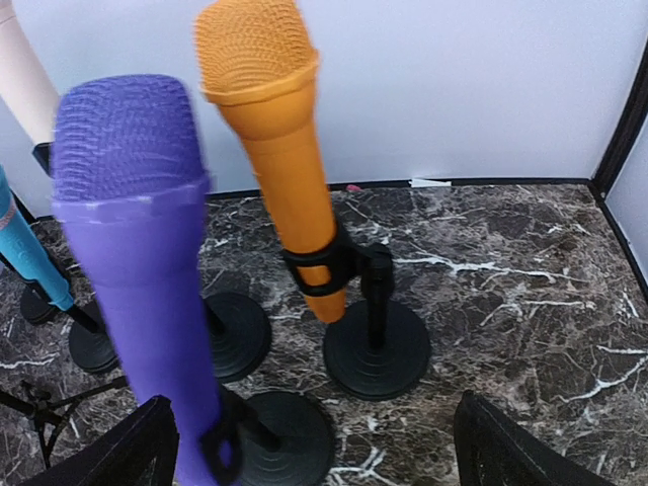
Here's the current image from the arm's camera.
If you packed items into a bag while scanning the picture left to right, would the purple microphone @ 132,181 go in after the orange mic @ 257,56?
=> no
If a scanner read the photo column by column starting from the left, which would it reach first: the orange mic @ 257,56 or the purple microphone @ 132,181?
=> the purple microphone
